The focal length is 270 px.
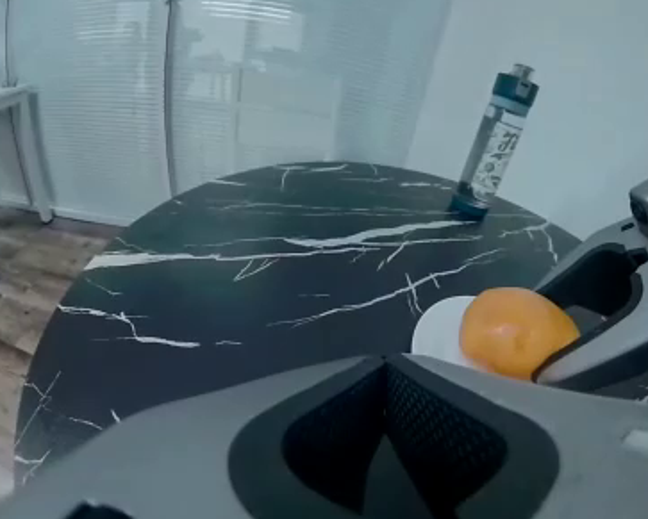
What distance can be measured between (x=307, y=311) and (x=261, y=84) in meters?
0.91

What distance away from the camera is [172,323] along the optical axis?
20.5 cm

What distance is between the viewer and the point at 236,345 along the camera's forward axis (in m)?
0.20

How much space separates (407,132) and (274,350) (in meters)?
1.10

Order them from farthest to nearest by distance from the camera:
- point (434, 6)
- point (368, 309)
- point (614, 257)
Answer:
1. point (434, 6)
2. point (368, 309)
3. point (614, 257)

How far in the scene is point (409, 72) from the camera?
2.878ft

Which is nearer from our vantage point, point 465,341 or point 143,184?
point 465,341

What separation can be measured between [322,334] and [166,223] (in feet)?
0.72

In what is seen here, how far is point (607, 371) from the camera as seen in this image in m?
0.09

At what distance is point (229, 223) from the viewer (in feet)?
1.03

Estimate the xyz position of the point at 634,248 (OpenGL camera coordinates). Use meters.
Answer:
(0.199, -0.002, -0.105)

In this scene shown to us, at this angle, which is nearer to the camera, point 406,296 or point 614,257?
point 614,257

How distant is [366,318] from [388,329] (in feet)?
0.07

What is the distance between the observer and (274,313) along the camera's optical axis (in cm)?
22.6

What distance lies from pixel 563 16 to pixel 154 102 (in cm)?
157.8

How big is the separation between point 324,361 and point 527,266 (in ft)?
1.01

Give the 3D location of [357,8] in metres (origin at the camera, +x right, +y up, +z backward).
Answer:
(0.078, 0.927, -0.743)

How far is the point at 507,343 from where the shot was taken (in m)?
0.14

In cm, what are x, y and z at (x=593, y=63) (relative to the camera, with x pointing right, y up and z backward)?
(68.1, 50.2, -36.1)

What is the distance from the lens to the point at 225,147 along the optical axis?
1.12 metres

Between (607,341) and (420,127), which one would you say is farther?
(420,127)

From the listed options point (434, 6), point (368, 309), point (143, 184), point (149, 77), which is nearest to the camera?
point (368, 309)

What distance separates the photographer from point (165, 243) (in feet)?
0.90
